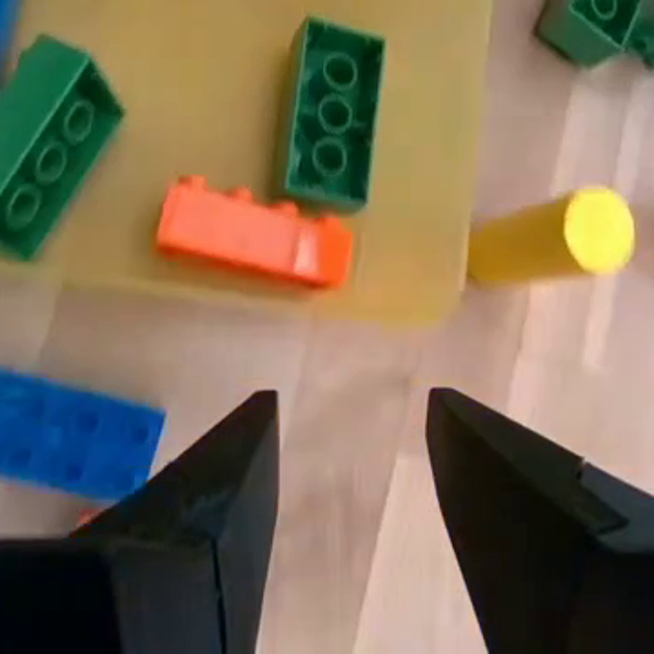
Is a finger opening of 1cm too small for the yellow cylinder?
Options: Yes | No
Yes
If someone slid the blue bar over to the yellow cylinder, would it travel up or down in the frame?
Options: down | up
up
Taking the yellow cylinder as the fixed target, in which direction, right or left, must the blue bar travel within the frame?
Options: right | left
right
